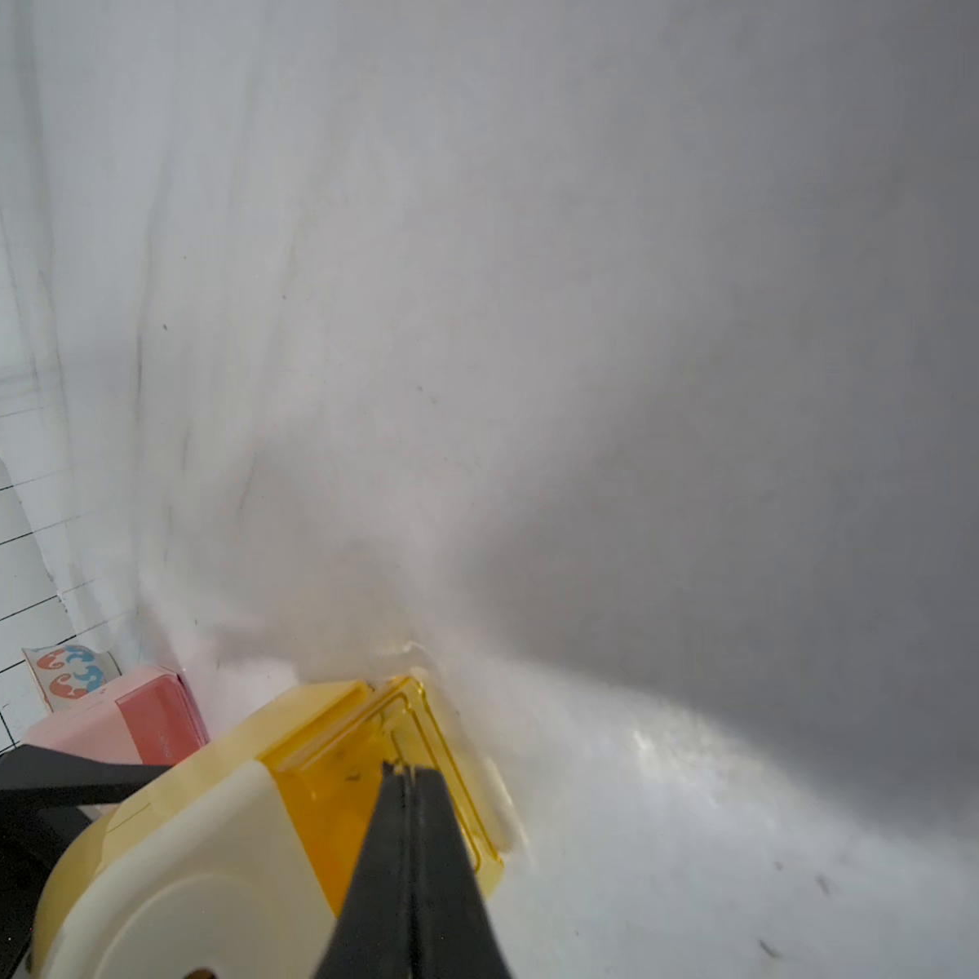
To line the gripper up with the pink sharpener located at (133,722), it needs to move 5.9 inches left.
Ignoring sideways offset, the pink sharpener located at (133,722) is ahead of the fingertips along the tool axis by 5.7 inches.
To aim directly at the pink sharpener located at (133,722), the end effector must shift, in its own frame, down.
